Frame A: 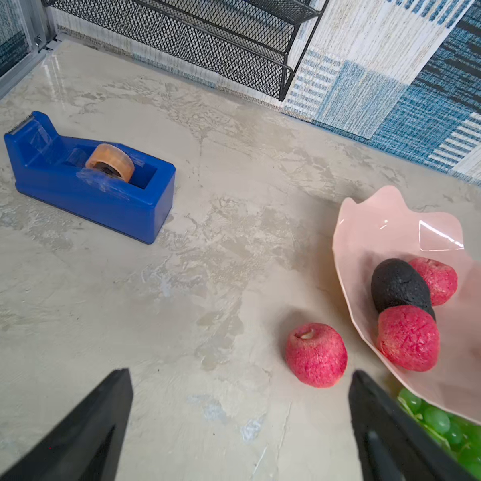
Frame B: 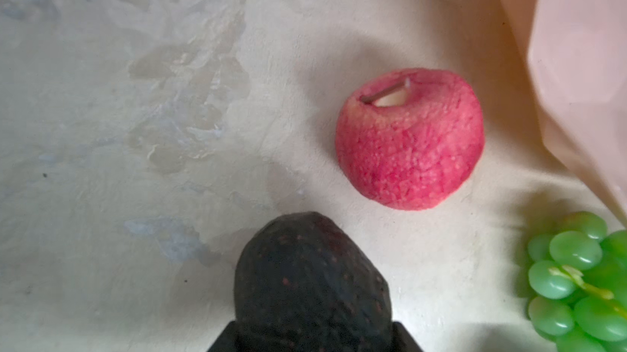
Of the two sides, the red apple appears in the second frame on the right.
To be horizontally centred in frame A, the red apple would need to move left.
